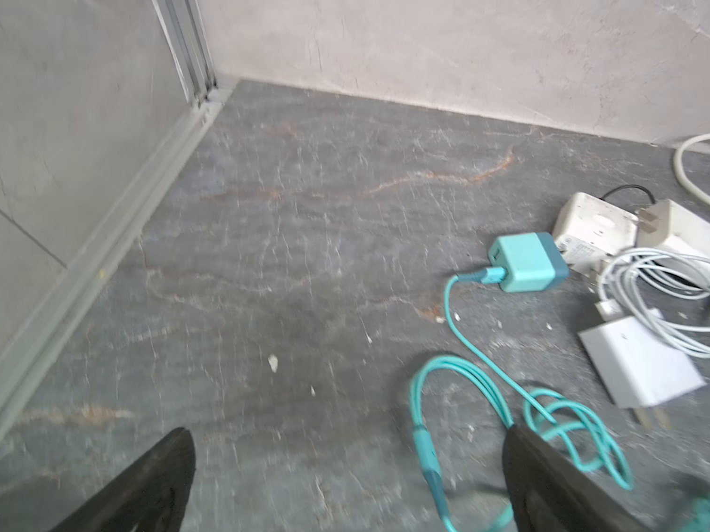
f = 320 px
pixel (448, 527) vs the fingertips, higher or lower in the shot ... lower
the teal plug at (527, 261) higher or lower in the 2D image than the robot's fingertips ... higher
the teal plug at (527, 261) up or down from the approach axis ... down
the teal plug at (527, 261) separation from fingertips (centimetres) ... 21.9
